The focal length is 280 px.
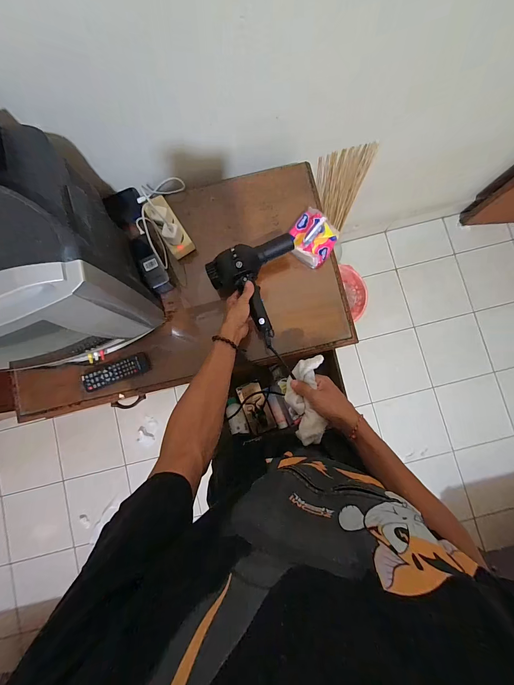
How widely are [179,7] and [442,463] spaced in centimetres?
185.4

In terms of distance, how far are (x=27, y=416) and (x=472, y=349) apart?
1834 millimetres

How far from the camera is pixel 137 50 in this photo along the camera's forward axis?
622mm

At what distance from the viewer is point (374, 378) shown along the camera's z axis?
1466 mm

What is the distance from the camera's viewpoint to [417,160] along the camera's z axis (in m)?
1.19

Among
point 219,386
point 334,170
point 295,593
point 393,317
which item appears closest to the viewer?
point 295,593

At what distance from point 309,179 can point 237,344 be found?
18.99 inches

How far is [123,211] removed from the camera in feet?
2.28

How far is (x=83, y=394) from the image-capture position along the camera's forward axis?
667mm

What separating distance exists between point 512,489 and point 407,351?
82.4 centimetres

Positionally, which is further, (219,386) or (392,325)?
(392,325)

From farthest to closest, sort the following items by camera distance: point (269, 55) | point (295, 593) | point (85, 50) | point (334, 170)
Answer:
1. point (334, 170)
2. point (269, 55)
3. point (85, 50)
4. point (295, 593)

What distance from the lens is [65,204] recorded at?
0.42 meters

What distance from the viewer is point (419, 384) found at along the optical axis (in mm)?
1358

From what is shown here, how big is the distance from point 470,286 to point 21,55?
1.81 m

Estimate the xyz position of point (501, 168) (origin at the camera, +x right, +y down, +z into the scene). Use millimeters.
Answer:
(1013, -721, 1177)

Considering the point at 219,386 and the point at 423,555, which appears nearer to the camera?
the point at 423,555

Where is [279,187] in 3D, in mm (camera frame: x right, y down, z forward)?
(55, -383, 703)

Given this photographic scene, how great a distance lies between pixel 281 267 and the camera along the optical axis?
28.92 inches

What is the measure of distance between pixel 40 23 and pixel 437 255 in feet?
5.44

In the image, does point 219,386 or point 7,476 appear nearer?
point 219,386

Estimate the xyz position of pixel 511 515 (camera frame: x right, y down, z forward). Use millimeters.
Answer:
(1223, 833, 1365)

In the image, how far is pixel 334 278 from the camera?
2.271ft
